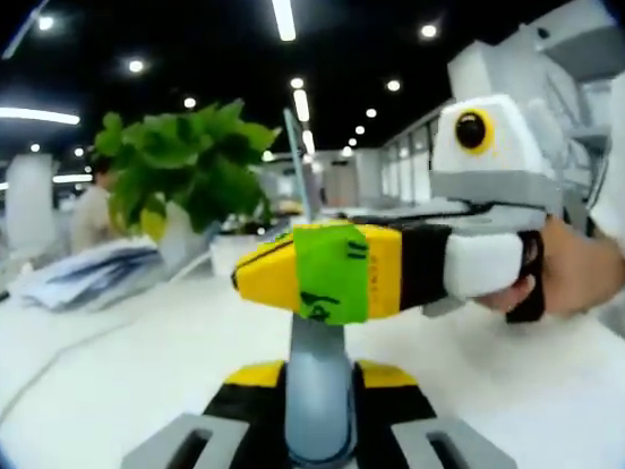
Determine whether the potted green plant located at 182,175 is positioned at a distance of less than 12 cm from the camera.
no
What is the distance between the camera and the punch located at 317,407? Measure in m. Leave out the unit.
0.060
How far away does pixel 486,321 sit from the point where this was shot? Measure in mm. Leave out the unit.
150
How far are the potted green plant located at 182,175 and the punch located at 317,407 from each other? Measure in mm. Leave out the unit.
302
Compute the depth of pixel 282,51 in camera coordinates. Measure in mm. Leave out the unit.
2538
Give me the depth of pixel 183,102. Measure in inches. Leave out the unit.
132.6
